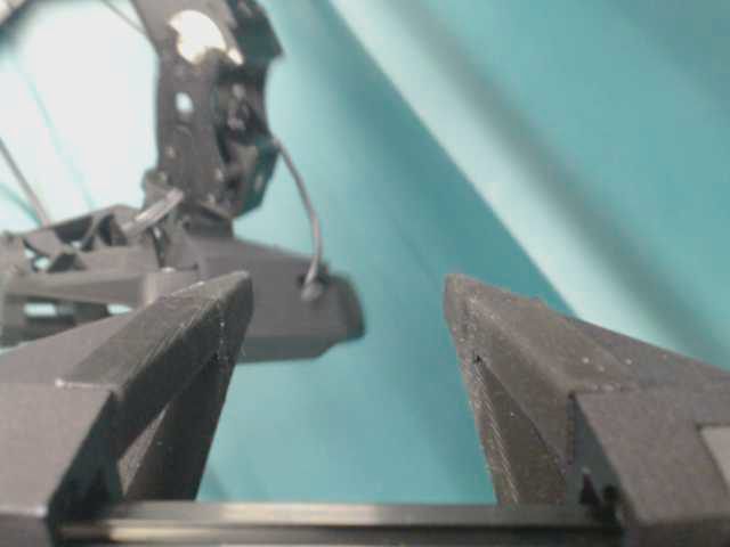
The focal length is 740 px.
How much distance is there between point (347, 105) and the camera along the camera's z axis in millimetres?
676

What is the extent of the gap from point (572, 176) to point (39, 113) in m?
0.439

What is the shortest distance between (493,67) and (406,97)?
80 millimetres

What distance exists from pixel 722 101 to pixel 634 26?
96 mm

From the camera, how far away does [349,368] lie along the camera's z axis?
1.779 ft

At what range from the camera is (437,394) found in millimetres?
547

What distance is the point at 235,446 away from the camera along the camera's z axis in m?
0.476

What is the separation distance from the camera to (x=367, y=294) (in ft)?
1.932

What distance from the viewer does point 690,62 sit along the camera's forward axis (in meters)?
0.594

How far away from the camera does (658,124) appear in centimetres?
60.0

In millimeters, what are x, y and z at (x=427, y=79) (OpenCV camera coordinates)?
(60, -184, 667)

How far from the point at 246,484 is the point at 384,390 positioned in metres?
0.126

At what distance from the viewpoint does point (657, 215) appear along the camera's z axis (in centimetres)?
59.6

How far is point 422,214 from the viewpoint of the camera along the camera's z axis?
0.637 meters

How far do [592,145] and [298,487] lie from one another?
0.369 m

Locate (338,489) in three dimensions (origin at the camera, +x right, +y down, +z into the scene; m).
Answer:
(-0.014, 0.133, 0.479)

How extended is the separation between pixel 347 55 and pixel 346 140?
0.083 meters

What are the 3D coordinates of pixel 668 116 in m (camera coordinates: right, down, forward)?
(0.249, -0.135, 0.597)
